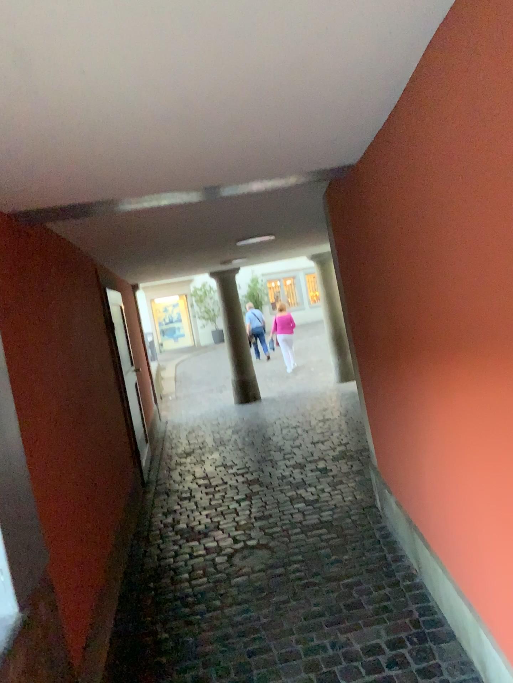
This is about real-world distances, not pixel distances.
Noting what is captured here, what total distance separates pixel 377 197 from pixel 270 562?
2.02 meters

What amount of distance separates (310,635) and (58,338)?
180 cm

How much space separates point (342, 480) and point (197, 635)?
1.96m

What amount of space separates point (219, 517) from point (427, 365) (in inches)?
95.3

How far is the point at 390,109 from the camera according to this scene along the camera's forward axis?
178cm

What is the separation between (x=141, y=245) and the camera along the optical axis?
4590mm

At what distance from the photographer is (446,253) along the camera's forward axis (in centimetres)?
155

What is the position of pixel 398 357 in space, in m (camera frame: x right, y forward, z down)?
(0.60, 2.40, 0.10)

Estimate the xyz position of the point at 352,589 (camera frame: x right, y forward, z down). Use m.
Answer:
(0.46, 2.70, 1.21)

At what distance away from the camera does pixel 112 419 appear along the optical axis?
428 cm

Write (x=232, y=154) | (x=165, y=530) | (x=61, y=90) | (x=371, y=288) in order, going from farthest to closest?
(x=165, y=530) > (x=371, y=288) > (x=232, y=154) > (x=61, y=90)

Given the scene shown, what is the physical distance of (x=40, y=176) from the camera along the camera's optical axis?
6.27ft

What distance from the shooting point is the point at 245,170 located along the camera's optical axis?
242 centimetres

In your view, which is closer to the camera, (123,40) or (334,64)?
(123,40)

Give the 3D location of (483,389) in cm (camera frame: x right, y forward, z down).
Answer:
(60, 149, 15)

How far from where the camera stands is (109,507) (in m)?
3.61

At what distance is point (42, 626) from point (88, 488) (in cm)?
120

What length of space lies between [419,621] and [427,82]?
2.07 m

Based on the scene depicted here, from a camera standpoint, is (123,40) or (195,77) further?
(195,77)

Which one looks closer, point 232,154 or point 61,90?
point 61,90

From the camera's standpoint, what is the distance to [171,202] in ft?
10.1

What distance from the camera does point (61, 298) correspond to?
3102 mm

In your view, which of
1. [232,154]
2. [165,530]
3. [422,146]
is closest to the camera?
[422,146]
